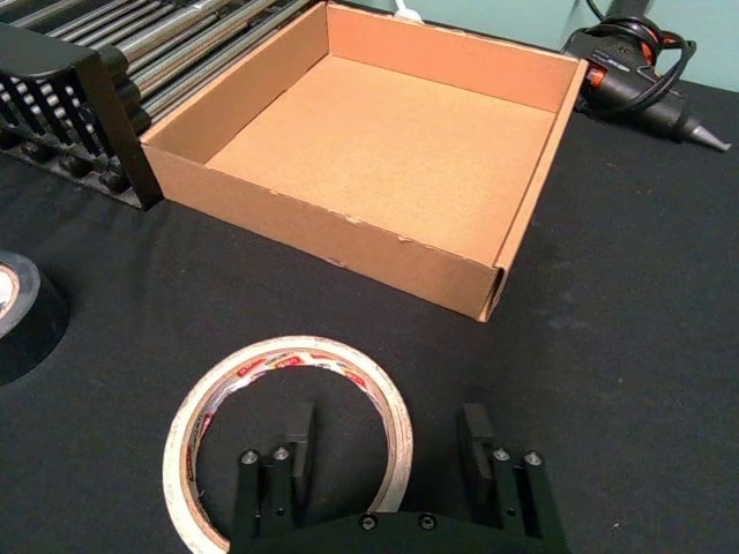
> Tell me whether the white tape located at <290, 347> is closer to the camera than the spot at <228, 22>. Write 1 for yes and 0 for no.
1
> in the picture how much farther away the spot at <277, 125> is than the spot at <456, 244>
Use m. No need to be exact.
Approximately 0.07 m.
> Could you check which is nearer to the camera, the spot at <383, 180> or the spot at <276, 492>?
Closer: the spot at <276, 492>
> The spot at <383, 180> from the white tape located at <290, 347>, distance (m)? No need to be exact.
About 0.13 m apart.
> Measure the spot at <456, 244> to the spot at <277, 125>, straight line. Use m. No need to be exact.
My estimate is 0.16 m.
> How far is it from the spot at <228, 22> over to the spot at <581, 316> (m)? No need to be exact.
0.26 m or so.
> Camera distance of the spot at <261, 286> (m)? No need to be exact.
The depth is 0.23 m.
